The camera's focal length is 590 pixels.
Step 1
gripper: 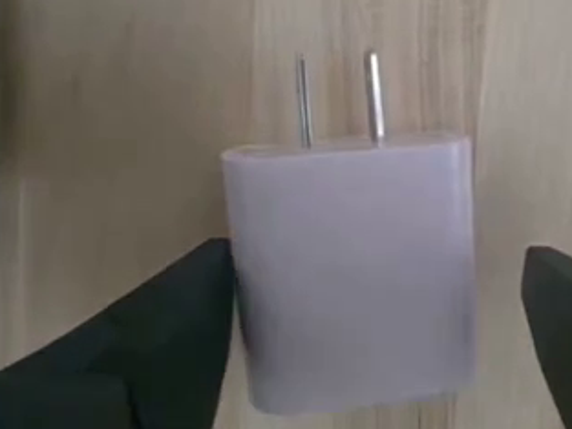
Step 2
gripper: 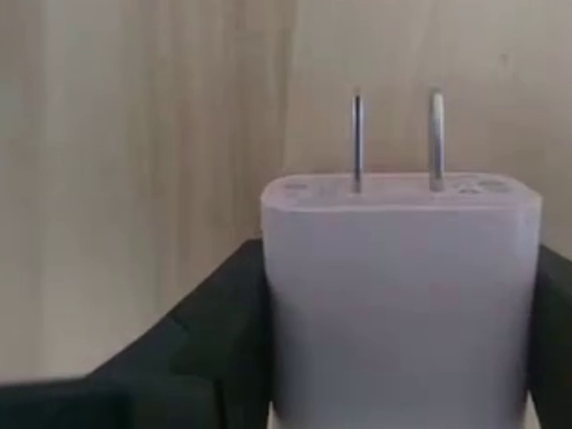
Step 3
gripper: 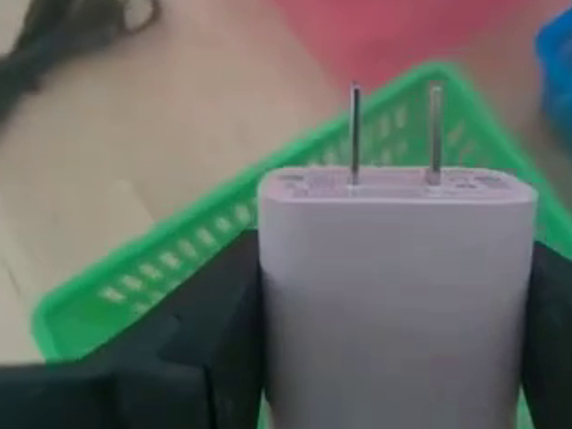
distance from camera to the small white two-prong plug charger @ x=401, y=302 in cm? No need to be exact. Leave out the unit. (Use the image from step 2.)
9
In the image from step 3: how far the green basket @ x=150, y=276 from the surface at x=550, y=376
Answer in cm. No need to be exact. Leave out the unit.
15
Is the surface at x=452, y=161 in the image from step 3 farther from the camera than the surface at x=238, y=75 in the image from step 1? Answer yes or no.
Yes
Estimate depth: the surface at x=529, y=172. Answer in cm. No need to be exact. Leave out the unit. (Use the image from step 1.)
12
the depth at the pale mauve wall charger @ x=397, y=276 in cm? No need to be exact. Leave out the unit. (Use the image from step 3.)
9
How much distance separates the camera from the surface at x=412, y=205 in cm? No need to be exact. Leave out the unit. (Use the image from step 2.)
9
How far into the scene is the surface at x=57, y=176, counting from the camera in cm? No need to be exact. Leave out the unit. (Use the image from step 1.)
12
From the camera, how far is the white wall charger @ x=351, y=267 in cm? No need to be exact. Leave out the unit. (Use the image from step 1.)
9
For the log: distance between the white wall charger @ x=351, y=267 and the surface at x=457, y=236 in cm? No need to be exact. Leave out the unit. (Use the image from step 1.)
2
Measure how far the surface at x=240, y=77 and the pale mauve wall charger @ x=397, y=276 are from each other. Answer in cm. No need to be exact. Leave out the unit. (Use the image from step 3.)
19
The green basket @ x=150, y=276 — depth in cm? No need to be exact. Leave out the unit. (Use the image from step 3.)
20
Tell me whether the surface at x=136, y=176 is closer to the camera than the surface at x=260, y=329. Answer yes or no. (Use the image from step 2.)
No
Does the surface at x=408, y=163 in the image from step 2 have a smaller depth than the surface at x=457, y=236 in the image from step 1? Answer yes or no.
No
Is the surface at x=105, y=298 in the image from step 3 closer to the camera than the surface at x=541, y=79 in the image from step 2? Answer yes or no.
No
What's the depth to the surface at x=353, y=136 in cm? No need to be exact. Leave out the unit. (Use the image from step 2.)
11
